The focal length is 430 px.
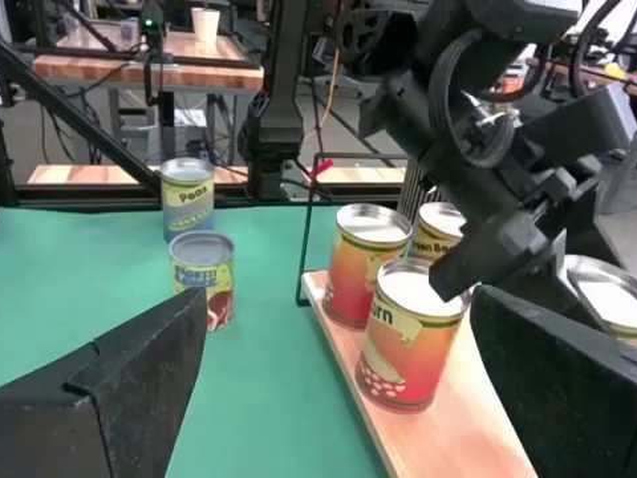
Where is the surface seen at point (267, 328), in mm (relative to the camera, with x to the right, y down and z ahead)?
(-53, 93, 453)

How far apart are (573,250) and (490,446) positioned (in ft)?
0.50

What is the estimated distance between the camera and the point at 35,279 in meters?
0.47

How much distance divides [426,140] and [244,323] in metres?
0.27

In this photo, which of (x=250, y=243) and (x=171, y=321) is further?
(x=250, y=243)

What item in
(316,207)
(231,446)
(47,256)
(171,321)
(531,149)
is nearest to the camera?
(171,321)

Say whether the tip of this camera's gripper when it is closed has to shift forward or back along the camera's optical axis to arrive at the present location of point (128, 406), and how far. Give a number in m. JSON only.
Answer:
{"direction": "back", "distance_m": 0.041}

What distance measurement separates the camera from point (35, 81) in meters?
0.51

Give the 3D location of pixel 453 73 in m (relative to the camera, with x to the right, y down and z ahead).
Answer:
(0.079, -0.097, 0.254)

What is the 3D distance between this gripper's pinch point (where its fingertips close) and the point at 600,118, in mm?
203

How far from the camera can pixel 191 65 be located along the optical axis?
1.54 meters

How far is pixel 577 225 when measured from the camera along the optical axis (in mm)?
301

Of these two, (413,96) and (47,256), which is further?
(47,256)

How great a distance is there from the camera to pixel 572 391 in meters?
0.07

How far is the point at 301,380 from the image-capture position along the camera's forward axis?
1.312 feet

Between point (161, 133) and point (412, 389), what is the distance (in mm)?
2229

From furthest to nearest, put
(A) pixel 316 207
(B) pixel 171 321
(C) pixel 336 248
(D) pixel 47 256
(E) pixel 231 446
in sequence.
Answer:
(A) pixel 316 207
(D) pixel 47 256
(C) pixel 336 248
(E) pixel 231 446
(B) pixel 171 321

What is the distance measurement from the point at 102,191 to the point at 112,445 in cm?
64.0

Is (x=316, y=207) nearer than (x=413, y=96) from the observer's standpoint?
No

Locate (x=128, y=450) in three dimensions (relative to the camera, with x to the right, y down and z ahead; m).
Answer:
(-0.031, 0.034, 0.069)

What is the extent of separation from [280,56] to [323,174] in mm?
259

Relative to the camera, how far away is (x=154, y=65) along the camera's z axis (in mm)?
1454

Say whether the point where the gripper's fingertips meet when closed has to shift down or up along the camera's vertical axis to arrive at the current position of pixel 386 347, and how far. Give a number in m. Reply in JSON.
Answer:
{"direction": "down", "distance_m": 0.058}

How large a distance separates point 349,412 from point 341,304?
0.09 m

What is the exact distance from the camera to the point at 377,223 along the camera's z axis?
15.14 inches

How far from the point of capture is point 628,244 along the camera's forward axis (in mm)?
2317

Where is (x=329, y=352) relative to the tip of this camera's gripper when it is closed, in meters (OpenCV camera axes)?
(0.003, 0.095, 0.325)
